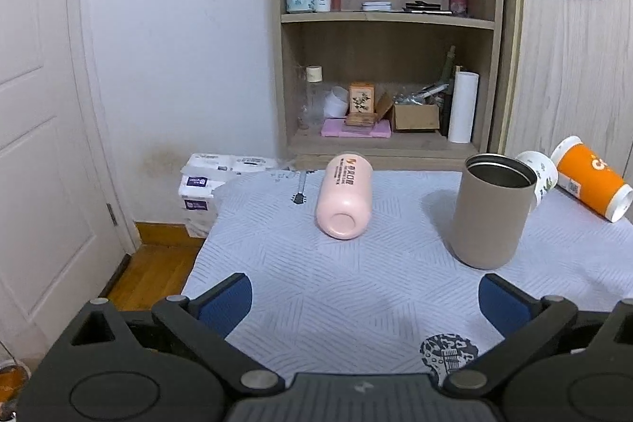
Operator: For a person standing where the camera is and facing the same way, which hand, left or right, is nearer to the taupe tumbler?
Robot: right
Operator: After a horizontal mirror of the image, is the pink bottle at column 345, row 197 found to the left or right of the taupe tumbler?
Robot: right
